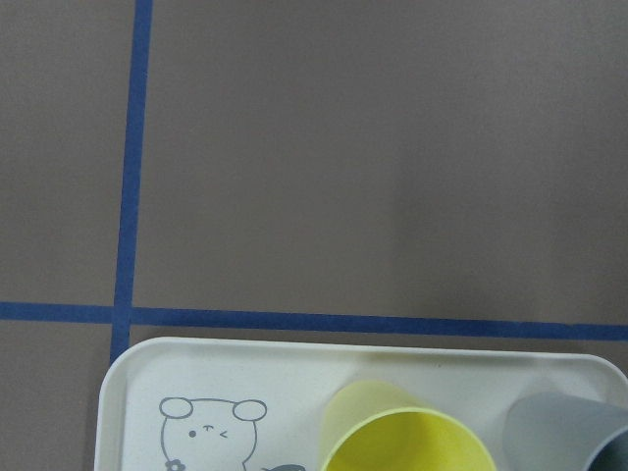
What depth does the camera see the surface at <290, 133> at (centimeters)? 27.5
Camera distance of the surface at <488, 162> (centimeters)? 28.3
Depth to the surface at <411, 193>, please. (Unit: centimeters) 27.9
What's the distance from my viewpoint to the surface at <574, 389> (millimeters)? 270
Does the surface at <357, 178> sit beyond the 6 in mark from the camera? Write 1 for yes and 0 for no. 1
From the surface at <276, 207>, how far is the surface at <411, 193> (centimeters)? 8.3
